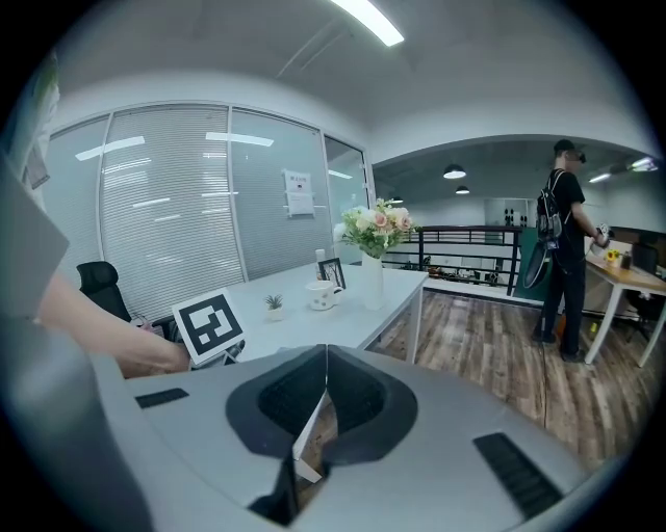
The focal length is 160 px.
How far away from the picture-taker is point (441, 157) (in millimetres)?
2838

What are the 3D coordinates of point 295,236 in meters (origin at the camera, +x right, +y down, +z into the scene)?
(-0.359, -0.329, 1.543)

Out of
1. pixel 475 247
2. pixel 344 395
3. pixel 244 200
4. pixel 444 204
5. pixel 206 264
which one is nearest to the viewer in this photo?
pixel 344 395

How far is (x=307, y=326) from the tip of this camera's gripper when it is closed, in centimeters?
38.1

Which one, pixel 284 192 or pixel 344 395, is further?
pixel 284 192

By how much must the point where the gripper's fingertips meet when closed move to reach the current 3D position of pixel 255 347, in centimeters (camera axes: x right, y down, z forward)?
(-19.6, 16.0, 27.0)

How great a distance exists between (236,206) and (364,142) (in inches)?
91.88

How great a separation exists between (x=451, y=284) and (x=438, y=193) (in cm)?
369.4

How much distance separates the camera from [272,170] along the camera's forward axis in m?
1.295

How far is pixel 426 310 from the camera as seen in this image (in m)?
1.698

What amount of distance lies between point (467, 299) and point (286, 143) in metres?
2.849

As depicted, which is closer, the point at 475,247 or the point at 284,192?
the point at 284,192

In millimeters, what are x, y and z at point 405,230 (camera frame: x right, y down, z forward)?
(193, -100, 377)

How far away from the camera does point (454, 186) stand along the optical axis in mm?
3754

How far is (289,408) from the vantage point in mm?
68

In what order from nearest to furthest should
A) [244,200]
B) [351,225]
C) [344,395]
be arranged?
[344,395]
[351,225]
[244,200]

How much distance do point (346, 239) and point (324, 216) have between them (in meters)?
1.409

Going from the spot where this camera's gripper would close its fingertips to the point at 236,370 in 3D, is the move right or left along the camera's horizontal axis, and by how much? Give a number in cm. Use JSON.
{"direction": "left", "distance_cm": 4.3}

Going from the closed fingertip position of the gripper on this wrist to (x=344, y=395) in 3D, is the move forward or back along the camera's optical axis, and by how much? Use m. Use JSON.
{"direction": "back", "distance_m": 0.024}

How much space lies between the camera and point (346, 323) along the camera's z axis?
0.457 metres

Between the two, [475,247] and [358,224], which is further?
[475,247]

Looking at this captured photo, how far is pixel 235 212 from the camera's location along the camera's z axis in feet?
3.710

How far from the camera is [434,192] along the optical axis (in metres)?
4.196

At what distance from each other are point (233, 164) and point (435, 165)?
4.565 m

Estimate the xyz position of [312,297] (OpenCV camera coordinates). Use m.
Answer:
(-0.063, 0.101, 0.543)

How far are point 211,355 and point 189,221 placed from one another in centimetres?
129.0

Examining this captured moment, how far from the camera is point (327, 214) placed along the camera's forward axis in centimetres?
179.8
